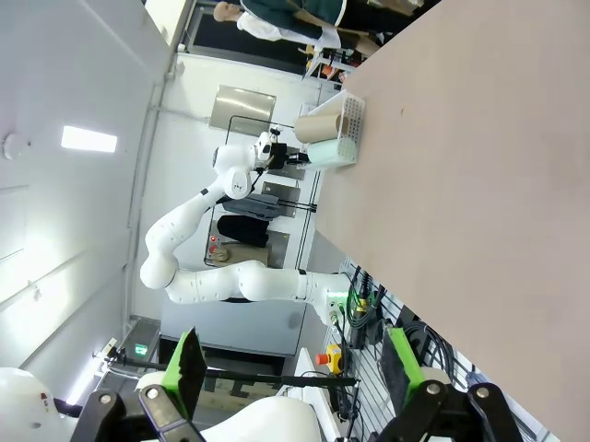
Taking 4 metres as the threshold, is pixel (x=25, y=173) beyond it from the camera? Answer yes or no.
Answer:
No
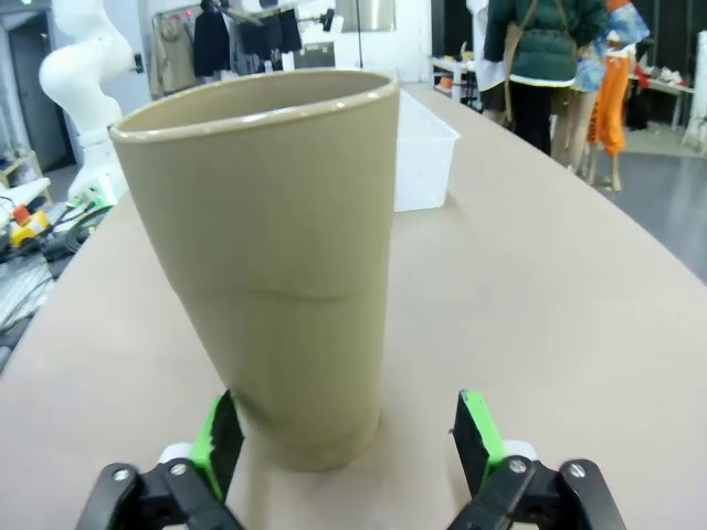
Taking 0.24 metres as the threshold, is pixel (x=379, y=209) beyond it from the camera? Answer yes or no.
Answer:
No
